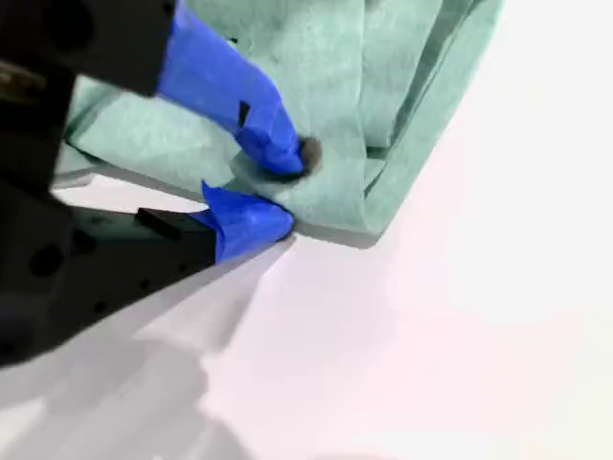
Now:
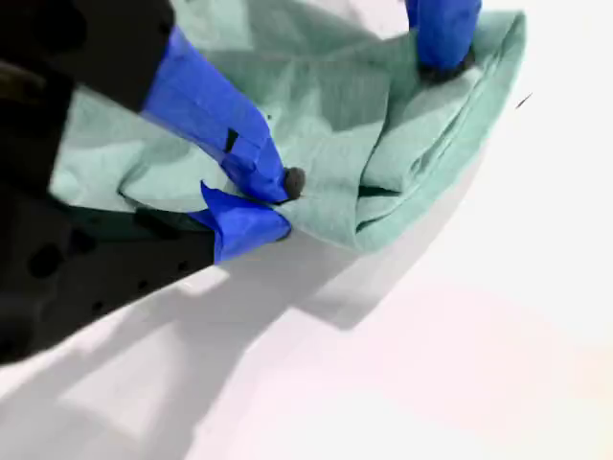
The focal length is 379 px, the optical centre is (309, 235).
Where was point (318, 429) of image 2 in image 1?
out of view
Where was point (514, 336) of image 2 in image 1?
out of view
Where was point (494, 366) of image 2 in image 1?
out of view
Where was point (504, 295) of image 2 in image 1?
out of view
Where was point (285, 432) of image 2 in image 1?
out of view
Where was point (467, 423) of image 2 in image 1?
out of view
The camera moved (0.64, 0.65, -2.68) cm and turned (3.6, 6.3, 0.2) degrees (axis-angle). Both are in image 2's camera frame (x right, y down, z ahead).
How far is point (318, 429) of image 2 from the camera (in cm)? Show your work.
Same point in image 1: out of view, so can't triangulate
Depth ~ 11.2 cm
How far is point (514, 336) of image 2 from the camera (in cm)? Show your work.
Same point in image 1: out of view, so can't triangulate
Depth ~ 11.4 cm
